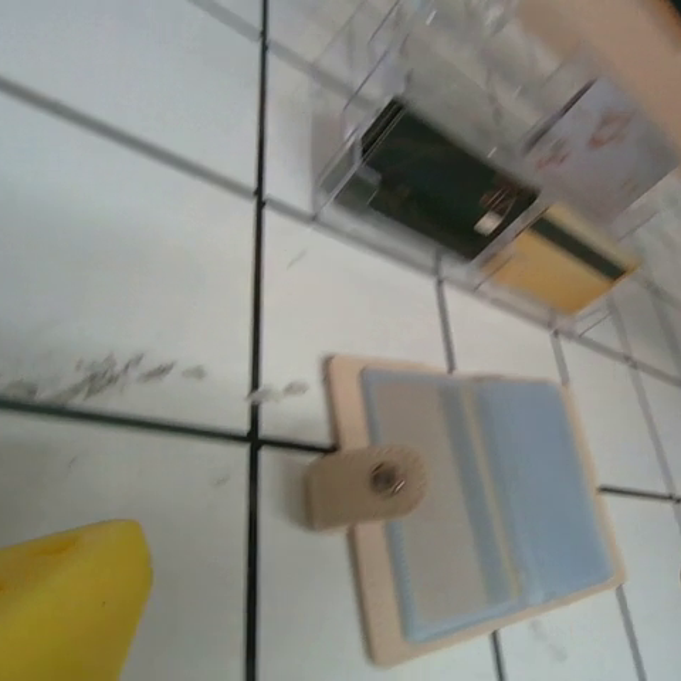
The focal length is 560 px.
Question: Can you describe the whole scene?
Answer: The view looks down at a tilted angle on white tiles with dark grout lines and some dark smudges. A beige item with a snap strap and bluish clear pockets lies on the tiles, and a clear holder with dark and yellow cards stands beyond it. Part of a yellow gripper finger shows at the lower left, and the picture is a bit blurry.

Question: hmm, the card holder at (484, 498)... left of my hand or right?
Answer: Right

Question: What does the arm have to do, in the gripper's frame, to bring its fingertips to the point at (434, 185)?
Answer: 0.4 inches right, 1.0 inches up, 7.3 inches forward

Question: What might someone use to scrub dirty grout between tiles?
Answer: An old toothbrush

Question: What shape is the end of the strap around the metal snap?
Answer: The end of the strap around the snap is rounded.

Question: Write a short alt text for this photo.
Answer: A beige card wallet with a snap strap lies open on a white tiled surface near a clear holder with cards in it.

